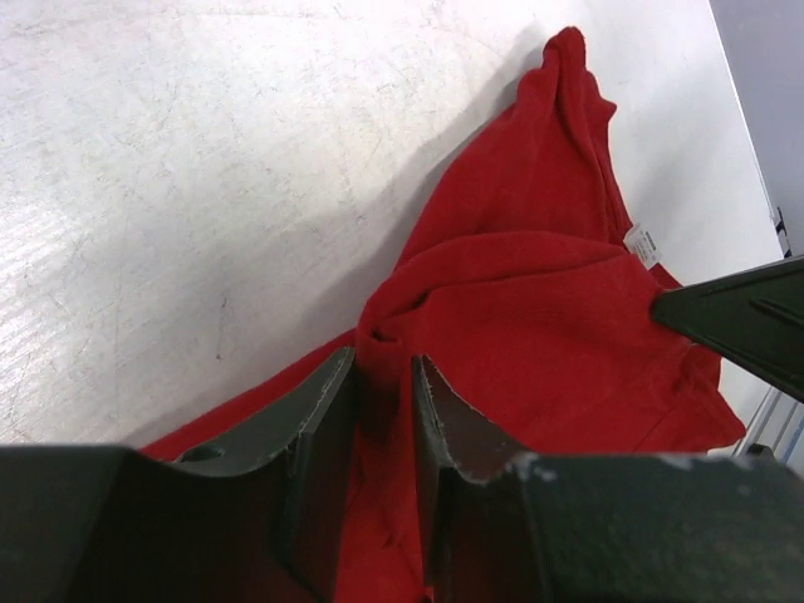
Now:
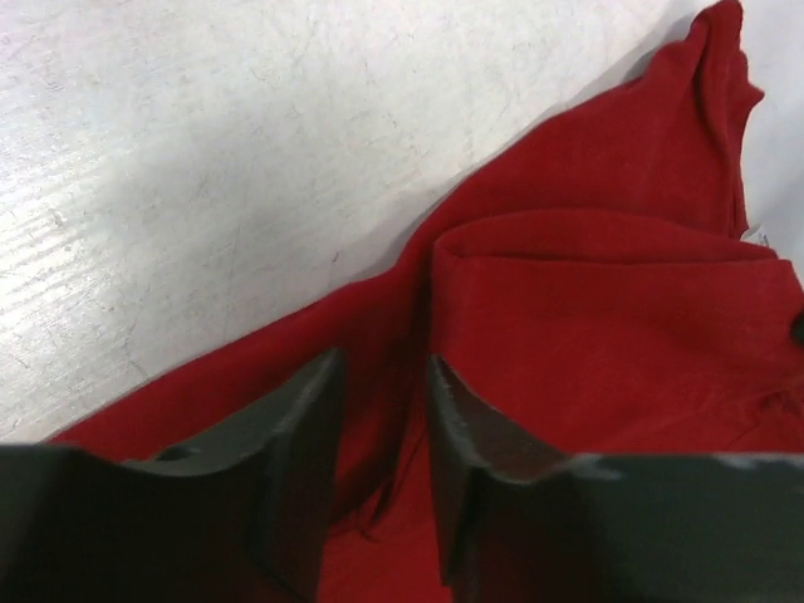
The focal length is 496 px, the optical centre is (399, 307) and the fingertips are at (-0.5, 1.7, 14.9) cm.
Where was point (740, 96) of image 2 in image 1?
[597, 111]
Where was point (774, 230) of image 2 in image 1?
[654, 224]
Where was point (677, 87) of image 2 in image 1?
[545, 111]
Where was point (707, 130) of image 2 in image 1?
[574, 144]
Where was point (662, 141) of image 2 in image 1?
[533, 159]
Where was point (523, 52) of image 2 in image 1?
[388, 92]
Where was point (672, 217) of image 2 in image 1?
[553, 226]
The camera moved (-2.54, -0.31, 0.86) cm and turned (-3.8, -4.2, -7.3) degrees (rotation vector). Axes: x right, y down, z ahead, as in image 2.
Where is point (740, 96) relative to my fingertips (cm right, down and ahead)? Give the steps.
Match in image 1: (597, 111)
Lens distortion: small
With the camera's turn undone = (597, 111) rotated by (3.8, 4.2, 7.3) degrees = (674, 95)
Disparity in x = 674 - 740 = -66 px
Pixels from centre = 674 - 399 = 275 px
Depth = (focal length * move right - pixels from centre * move ahead) / disparity = (496 * (-2.54) - 275 * 0.86) / (-66) = (-1259.84 - 236.5) / (-66) = -1496.34 / (-66) = 22.7 cm
Right of the camera ≈ 15.9 cm
Down from the camera ≈ -9.8 cm
From the fingertips = (right, down, depth) - fingertips = (15.9, -9.8, 22.7) - (-0.5, 1.7, 14.9) = (16.4, -11.5, 7.8) cm
Between the fingers? no
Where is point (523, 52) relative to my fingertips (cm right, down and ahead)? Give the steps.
Match in image 1: (388, 92)
Lens distortion: small
With the camera's turn undone = (388, 92) rotated by (3.8, 4.2, 7.3) degrees = (455, 54)
Disparity in x = 455 - 523 = -68 px
Pixels from centre = 455 - 399 = 56 px
Depth = (focal length * move right - pixels from centre * move ahead) / disparity = (496 * (-2.54) - 56 * 0.86) / (-68) = (-1259.84 - 48.16) / (-68) = -1308 / (-68) = 19.2 cm
Right of the camera = (x - centre x) * depth / focal length = (523 - 399) * 19.2 / 496 = 4.8 cm
Down from the camera = (y - centre y) * depth / focal length = (52 - 307) * 19.2 / 496 = -9.9 cm
From the fingertips = (right, down, depth) - fingertips = (4.8, -9.9, 19.2) - (-0.5, 1.7, 14.9) = (5.3, -11.6, 4.3) cm
Between the fingers? no
